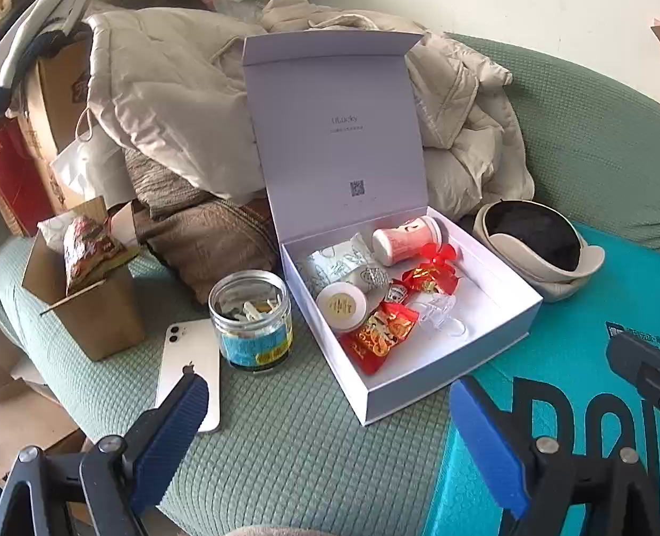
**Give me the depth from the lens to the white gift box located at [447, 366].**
Approx. 27.0 cm.

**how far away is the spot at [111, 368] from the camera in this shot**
Approx. 31.0 cm.

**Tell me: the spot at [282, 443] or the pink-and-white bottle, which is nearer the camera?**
The spot at [282, 443].

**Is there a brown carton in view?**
Yes.

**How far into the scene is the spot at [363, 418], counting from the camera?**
Approx. 26.4 cm.

